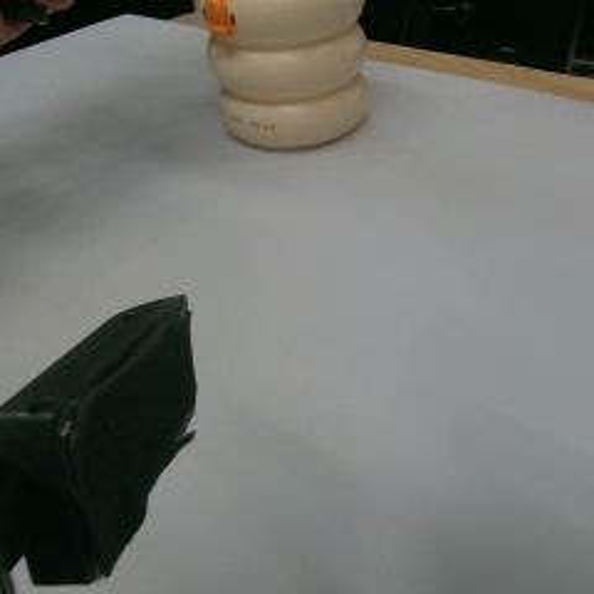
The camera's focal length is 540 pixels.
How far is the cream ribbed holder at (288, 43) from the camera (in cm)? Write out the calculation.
True span ~ 9.0 cm
Opposite edges: (214, 74), (360, 74)
Apparent span = 360 - 214 = 146 px
Distance from the camera = focal length * true span / apparent span = 540 * 9.0 / 146 = 33.3 cm
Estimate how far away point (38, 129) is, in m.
0.39
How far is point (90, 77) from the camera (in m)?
0.46
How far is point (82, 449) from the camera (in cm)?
6.1
